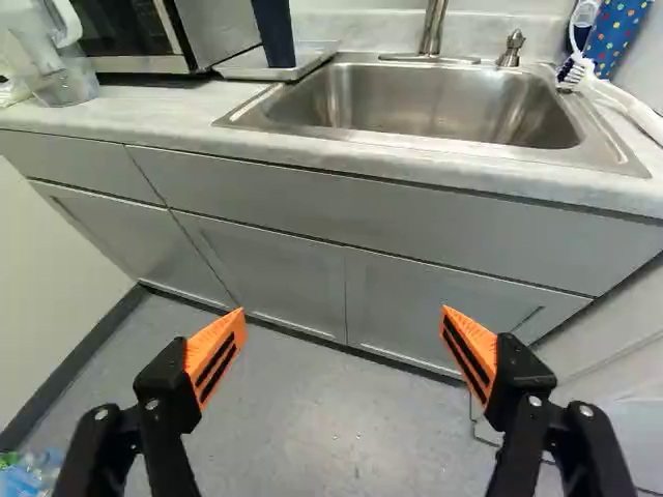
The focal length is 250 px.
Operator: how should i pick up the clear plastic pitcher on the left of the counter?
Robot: grab it by its handle and keep it upright in case there's water inside.
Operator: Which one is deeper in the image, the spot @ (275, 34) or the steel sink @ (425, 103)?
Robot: steel sink
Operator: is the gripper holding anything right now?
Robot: no, it's empty
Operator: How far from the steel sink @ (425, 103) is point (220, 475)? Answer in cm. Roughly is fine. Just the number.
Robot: 128
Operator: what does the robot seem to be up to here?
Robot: maybe approaching the kitchen counter, gripper open and empty
